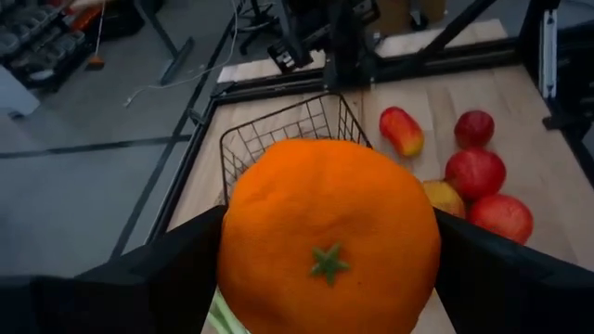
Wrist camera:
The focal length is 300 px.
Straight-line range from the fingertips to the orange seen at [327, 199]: 3.5 cm.
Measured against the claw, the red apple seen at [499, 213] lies right.
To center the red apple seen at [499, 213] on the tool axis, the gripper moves 24.6 cm to the right and 12.8 cm down.
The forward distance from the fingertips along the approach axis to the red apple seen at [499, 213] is 24.5 cm.
